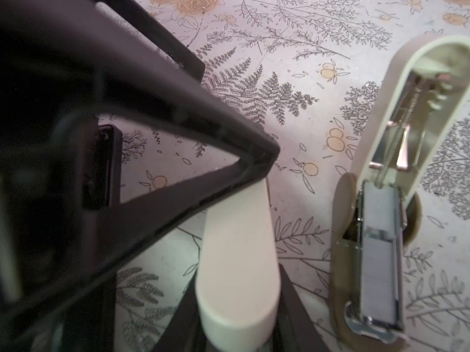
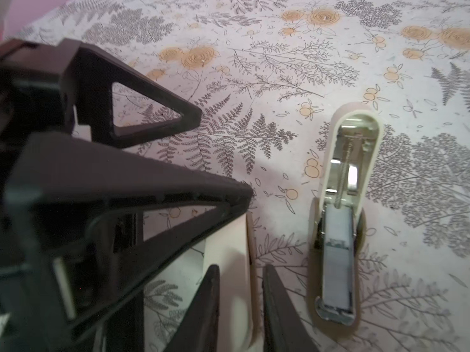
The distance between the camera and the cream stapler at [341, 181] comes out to 12.2 centimeters.
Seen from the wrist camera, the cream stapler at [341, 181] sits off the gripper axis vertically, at 2.0 centimeters up.
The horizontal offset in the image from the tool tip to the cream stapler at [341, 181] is 5.9 centimeters to the right.
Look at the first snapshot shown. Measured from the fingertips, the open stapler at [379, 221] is 6.4 centimeters away.
